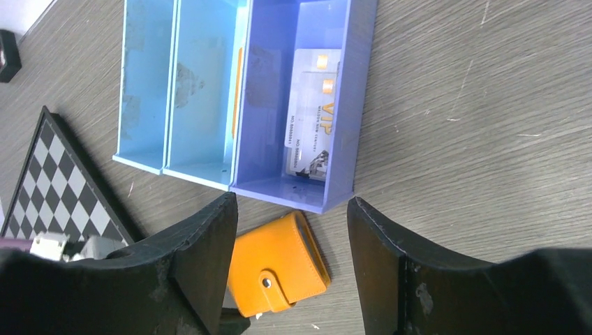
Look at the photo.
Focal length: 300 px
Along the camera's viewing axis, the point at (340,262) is 27 cm out.
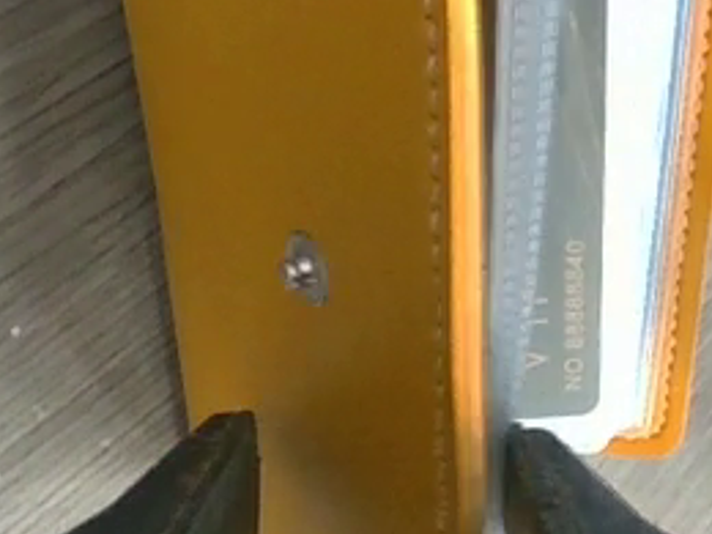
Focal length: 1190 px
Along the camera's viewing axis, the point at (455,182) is 11 cm out.
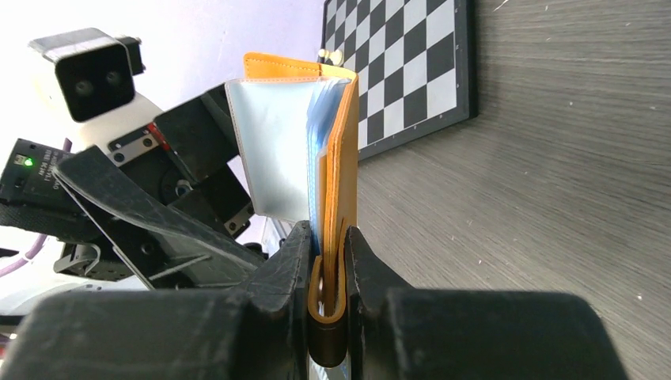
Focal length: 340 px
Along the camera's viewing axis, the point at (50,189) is 23 cm out.
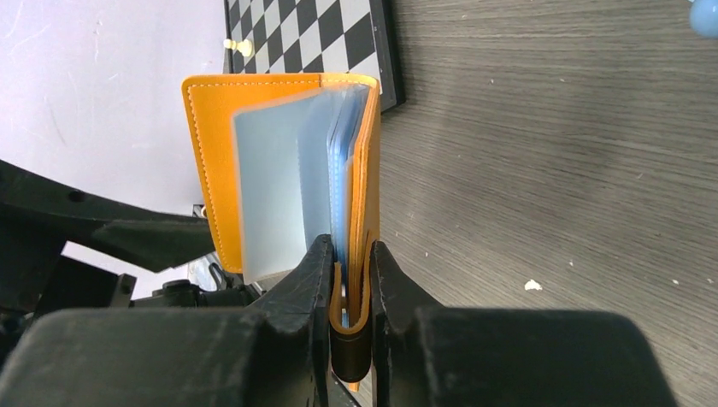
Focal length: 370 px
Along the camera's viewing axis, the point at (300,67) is 38 cm out.
